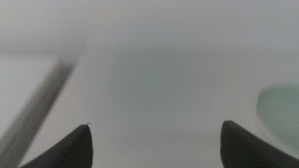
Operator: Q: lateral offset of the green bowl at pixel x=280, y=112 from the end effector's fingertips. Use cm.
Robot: 24.8 cm to the right
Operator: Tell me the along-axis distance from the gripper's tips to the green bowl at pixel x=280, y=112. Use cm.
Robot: 26.2 cm
